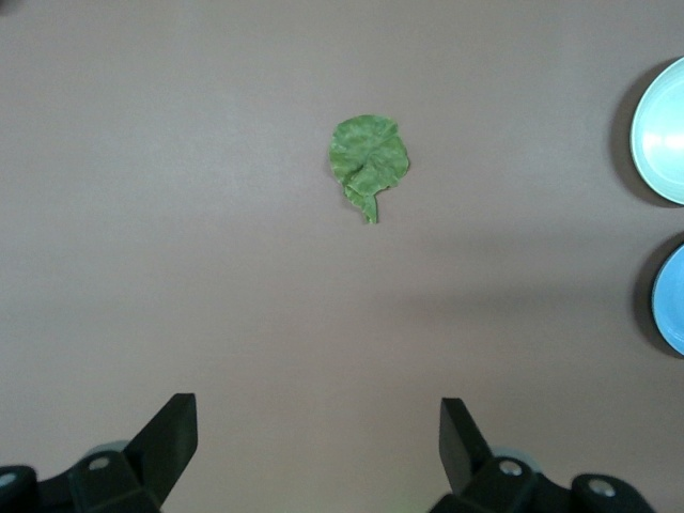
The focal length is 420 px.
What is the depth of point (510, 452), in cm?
64.1
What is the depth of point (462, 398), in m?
0.63
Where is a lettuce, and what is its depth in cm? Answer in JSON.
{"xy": [368, 165], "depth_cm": 57.6}
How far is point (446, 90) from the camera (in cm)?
56.4
